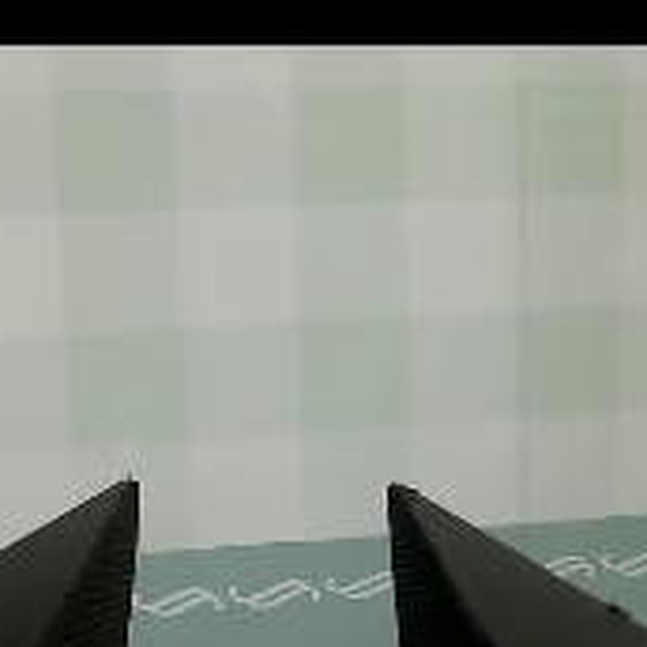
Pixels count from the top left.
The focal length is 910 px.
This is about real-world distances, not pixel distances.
The distance separating point [374, 630] and point [47, 449] is roughly 13.5 cm.
In the real scene, point [487, 257] and point [9, 238] are separated by 16.3 cm, point to point.
Point [626, 588] has a depth from the camera of 34.3 cm.
Going straight from point [626, 588] to point [88, 265] covers 23.1 cm.
The range from the camera to point [126, 133] is 29.8 cm.
Point [88, 265] sits 29.9 cm from the camera.
The estimated depth of point [9, 238] from the camera is 29.4 cm.
The depth at point [47, 449] is 30.1 cm.
